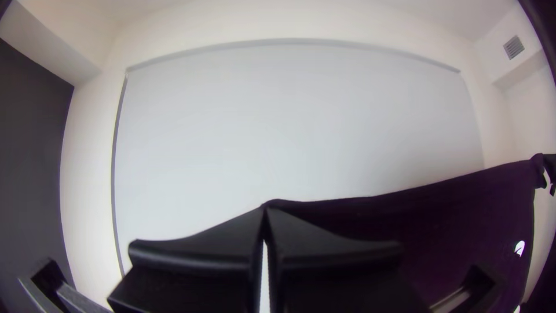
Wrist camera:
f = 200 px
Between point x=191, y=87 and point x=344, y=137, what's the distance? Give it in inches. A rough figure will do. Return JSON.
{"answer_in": 20}
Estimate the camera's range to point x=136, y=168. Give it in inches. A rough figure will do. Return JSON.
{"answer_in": 23}
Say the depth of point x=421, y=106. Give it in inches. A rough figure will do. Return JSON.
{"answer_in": 21}
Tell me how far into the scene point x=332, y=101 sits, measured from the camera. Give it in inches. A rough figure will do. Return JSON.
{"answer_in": 22}
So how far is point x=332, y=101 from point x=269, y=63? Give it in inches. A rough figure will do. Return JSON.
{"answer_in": 9}
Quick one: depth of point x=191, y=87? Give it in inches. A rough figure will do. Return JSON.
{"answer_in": 23}
